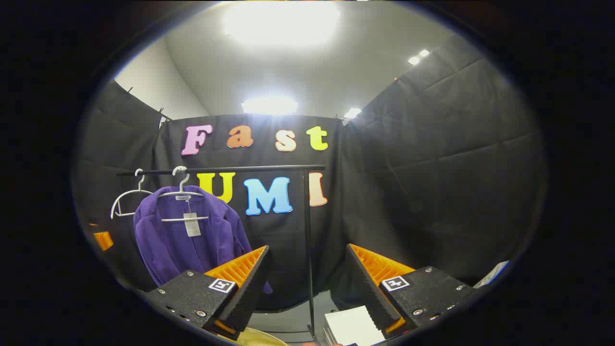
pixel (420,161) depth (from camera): 0.575 meters
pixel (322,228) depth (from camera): 1.206 meters
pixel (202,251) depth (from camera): 0.399 meters
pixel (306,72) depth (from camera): 2.134 meters
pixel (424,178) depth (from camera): 0.549 meters
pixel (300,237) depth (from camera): 1.131 meters
